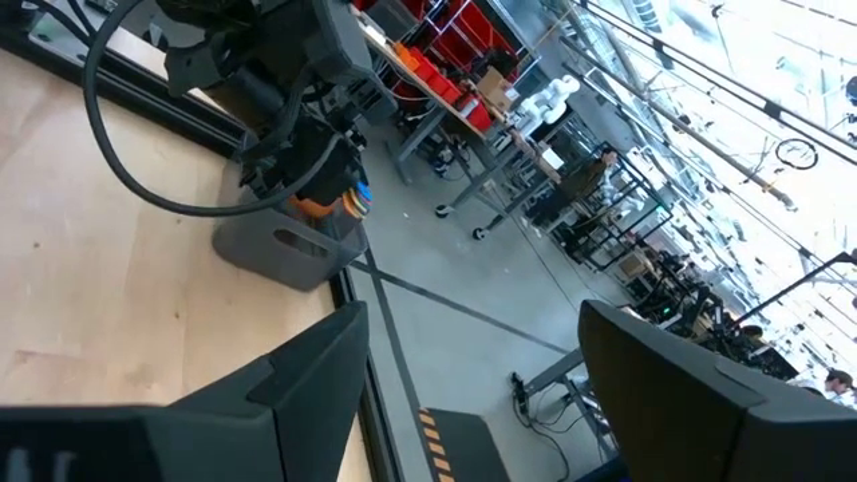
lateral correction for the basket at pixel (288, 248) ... 14.8 cm left
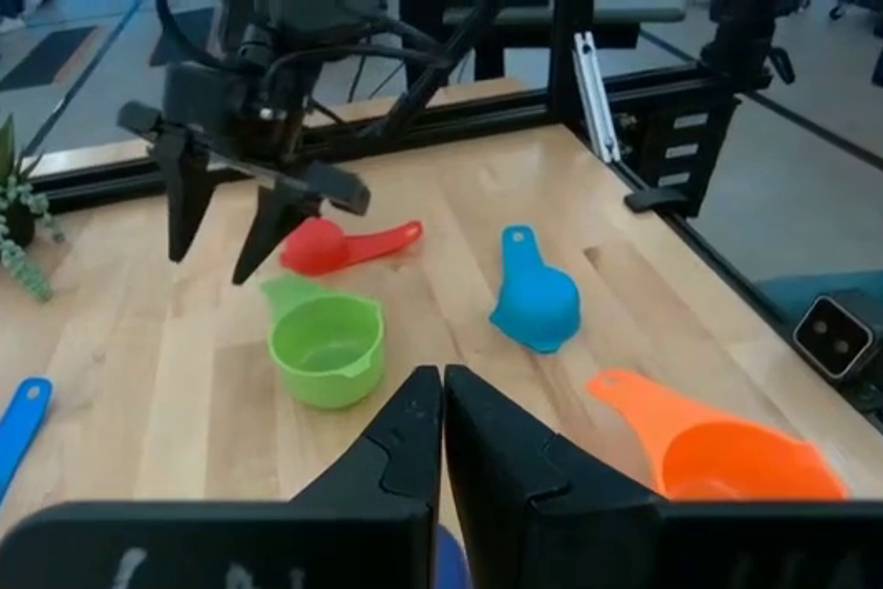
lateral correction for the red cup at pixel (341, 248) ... 5.9 cm left
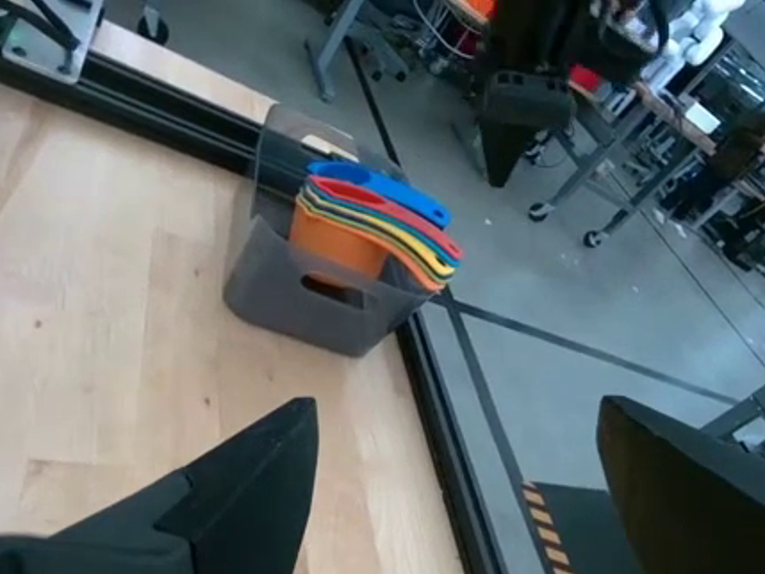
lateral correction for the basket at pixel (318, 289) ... 6.6 cm left
